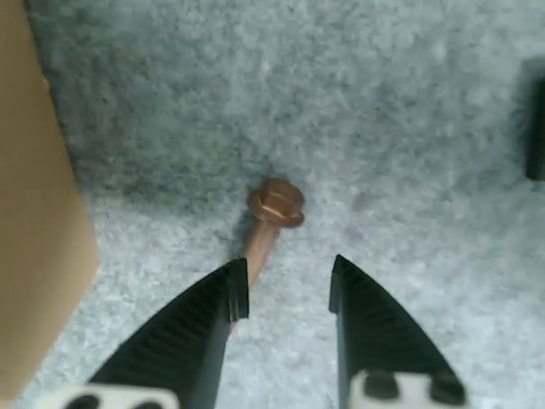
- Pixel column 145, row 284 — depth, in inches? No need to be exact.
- 6 in
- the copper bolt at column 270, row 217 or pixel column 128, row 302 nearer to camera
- the copper bolt at column 270, row 217
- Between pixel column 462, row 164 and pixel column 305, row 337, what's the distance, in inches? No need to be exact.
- 4 in
